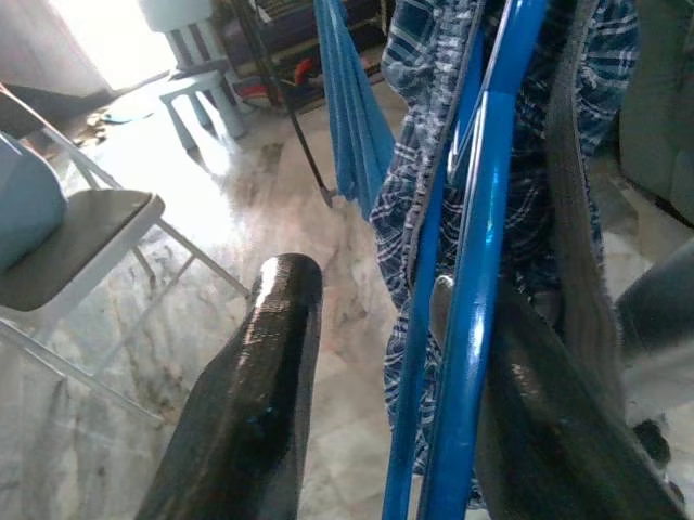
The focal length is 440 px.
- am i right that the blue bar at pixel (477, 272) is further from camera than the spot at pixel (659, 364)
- No.
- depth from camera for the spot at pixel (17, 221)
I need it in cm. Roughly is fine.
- Depth: 93cm.
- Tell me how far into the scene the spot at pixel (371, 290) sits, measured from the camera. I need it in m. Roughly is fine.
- 1.16m from the camera.
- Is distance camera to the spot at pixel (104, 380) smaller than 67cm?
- No.
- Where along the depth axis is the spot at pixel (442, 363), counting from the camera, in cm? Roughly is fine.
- Maybe 7cm.
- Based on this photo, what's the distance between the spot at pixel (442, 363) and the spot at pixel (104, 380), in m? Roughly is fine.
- They're about 1.30m apart.
